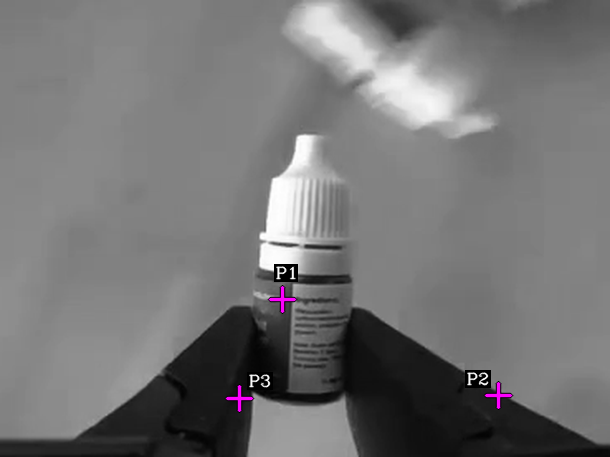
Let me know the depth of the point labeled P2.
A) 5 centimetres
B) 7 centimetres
B

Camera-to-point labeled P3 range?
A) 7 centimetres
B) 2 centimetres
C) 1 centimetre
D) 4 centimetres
A

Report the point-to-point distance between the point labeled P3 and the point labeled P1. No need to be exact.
2 centimetres

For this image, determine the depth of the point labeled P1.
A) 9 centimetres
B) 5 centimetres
A

